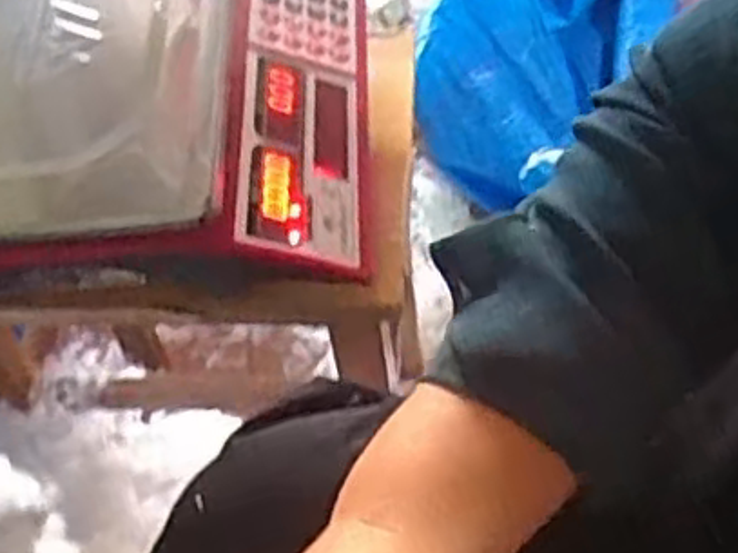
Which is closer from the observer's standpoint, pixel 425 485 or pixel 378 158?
pixel 425 485

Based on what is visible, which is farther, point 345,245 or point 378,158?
point 378,158

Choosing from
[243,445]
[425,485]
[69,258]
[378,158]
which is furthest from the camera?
[378,158]

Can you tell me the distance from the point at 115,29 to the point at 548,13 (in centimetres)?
78.6

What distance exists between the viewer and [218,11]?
27.44 inches

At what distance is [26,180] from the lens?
595 mm

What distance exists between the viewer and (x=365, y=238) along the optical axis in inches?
26.46

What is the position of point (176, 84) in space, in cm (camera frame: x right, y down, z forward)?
(-11.9, -12.0, 65.4)

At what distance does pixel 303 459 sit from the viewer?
1.650ft

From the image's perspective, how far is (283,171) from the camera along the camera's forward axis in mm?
646

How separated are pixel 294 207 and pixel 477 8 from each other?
25.28 inches

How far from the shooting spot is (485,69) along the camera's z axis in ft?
3.881

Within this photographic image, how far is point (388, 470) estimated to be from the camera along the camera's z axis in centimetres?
30.7

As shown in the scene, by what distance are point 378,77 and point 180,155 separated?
0.191m

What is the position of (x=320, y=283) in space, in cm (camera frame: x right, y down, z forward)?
(-2.9, 0.4, 64.4)

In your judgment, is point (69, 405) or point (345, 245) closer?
point (345, 245)

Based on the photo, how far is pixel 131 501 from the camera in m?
0.759

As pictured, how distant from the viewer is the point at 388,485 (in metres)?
0.304

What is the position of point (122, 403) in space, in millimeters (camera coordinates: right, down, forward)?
(-190, 98, 827)

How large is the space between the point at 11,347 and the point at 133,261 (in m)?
0.239

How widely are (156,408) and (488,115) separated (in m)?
0.518

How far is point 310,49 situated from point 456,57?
1.640 feet

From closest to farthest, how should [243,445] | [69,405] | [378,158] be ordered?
1. [243,445]
2. [378,158]
3. [69,405]
